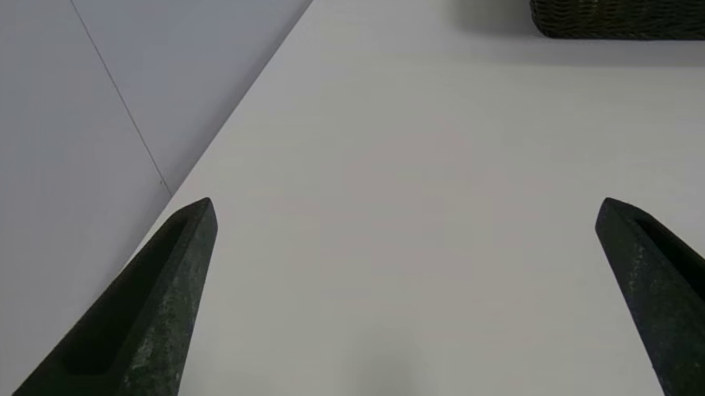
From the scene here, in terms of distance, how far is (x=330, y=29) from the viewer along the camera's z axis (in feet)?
1.737

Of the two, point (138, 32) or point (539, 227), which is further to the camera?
point (138, 32)

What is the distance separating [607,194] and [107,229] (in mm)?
324

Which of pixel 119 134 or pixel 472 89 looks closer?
pixel 119 134

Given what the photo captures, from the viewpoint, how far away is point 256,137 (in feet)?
1.352

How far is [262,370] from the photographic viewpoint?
26.2 cm

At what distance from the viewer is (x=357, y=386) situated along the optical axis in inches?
9.75

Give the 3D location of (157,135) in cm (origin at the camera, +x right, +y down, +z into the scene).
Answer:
(-14.3, -4.5, 38.2)

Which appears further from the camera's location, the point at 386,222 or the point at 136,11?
the point at 136,11

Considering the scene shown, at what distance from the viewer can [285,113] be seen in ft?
1.414

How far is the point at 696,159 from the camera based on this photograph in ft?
1.071

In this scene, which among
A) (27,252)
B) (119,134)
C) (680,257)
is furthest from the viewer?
(119,134)

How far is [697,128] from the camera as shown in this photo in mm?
347

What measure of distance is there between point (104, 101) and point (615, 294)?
0.324 metres

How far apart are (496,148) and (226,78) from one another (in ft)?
0.817

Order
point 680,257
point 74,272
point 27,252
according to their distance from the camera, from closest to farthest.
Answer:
point 680,257, point 27,252, point 74,272

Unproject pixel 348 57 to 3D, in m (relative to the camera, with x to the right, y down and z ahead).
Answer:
(-0.003, -0.130, 0.484)

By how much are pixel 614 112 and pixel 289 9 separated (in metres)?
0.361

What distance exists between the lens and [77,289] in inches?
12.60

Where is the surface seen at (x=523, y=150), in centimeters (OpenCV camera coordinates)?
(12.0, -3.3, 35.6)

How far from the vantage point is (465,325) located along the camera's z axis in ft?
0.865

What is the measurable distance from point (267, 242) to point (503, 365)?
0.162 m

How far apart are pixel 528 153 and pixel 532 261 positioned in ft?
0.317
